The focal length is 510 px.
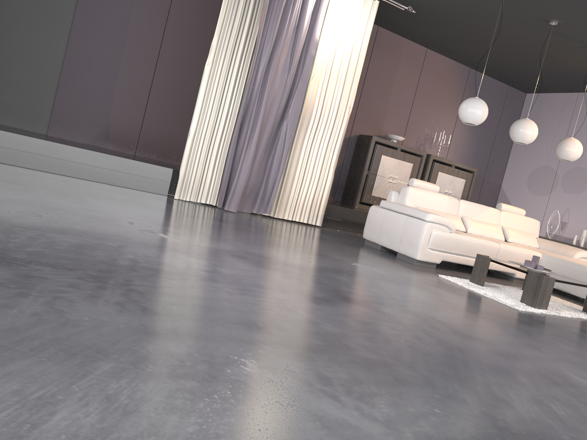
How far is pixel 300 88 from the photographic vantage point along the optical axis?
5696 millimetres

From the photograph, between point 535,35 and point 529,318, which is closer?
point 529,318

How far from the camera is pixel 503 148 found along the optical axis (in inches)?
362

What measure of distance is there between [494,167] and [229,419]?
29.2 ft

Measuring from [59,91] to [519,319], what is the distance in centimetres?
521

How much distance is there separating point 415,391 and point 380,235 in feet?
12.4

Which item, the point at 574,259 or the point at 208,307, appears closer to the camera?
the point at 208,307

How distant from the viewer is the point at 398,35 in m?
7.77

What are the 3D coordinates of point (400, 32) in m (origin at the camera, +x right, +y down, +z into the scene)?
(1.61, -2.44, 7.64)

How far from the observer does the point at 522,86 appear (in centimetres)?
887

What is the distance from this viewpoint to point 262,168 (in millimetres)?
5728

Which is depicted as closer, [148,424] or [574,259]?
[148,424]

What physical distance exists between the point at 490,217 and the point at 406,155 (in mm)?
1846

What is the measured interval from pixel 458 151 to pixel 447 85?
3.78 ft

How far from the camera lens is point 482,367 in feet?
7.06

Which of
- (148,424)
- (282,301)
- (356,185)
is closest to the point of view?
(148,424)

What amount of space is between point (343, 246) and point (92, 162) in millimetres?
2661

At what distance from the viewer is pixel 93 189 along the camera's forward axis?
456 centimetres

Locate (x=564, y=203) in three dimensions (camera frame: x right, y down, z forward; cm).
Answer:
(439, 13, 821)

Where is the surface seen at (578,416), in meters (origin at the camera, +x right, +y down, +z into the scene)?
(1.04, 0.81, 1.85)

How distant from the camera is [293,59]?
18.4 feet

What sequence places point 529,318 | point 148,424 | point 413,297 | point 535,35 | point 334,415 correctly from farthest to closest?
1. point 535,35
2. point 529,318
3. point 413,297
4. point 334,415
5. point 148,424

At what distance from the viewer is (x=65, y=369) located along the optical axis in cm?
125
